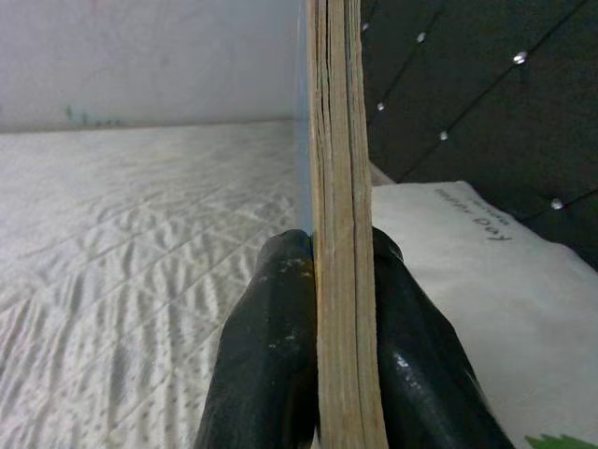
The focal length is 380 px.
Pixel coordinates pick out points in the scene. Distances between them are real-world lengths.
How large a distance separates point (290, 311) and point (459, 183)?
0.685 meters

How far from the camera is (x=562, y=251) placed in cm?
49.6

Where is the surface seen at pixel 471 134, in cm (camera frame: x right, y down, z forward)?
(32.3, -17.3, 72.5)

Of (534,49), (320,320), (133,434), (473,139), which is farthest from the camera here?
(473,139)

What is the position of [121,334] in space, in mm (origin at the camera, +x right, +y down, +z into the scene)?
(-259, 157, 542)

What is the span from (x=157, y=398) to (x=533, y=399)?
409 millimetres

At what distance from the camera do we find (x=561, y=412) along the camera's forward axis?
32.9 centimetres

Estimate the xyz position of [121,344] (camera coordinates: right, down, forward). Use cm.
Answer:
(-25.3, 16.7, 52.7)

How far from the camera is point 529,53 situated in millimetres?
592

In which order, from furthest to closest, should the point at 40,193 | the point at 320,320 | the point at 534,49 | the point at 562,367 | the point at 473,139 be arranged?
the point at 40,193 > the point at 473,139 > the point at 534,49 > the point at 562,367 > the point at 320,320

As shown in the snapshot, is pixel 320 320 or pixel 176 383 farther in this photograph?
pixel 176 383

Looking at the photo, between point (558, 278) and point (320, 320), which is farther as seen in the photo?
point (558, 278)

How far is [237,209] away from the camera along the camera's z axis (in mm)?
847

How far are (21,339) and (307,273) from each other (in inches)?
24.44

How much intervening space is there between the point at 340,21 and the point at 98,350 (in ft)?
1.863

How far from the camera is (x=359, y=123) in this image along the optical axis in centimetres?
7.1

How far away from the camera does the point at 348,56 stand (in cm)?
7.4

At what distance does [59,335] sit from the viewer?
21.07 inches

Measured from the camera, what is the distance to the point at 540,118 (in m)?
0.587

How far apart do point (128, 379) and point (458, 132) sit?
71.0cm

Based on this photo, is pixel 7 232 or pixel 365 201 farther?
pixel 7 232

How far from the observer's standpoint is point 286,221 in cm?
81.5

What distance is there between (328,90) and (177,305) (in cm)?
58.1
